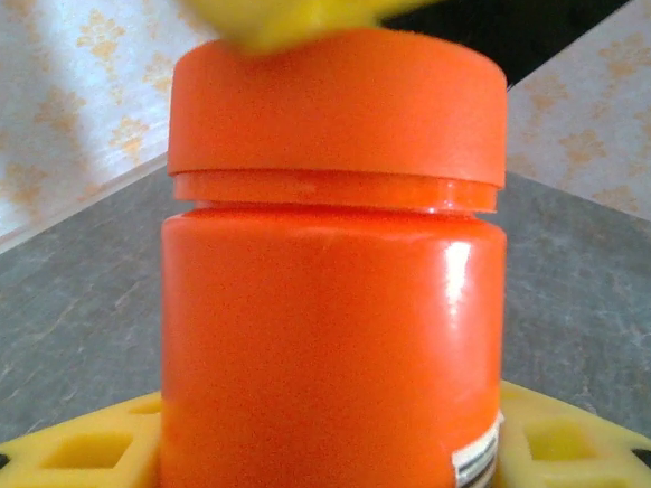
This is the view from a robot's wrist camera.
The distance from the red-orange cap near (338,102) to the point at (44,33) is 20.8 inches.
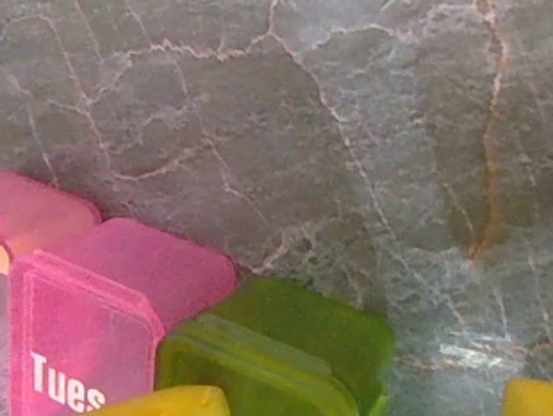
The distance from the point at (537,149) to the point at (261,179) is 1.7 inches.
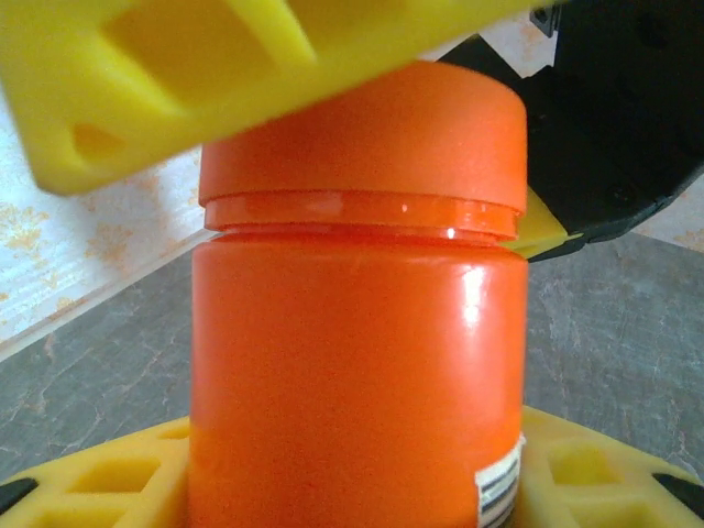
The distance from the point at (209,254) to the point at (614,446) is 2.6 inches.
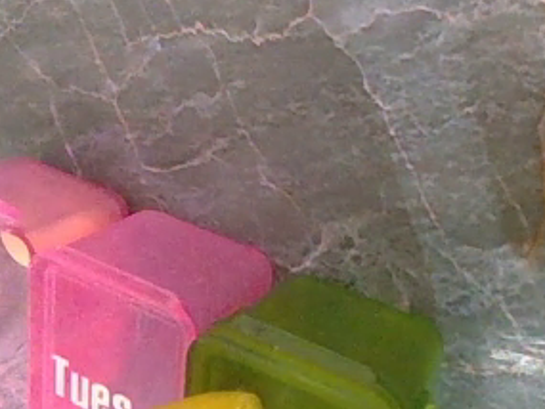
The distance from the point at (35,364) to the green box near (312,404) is 1.8 inches.
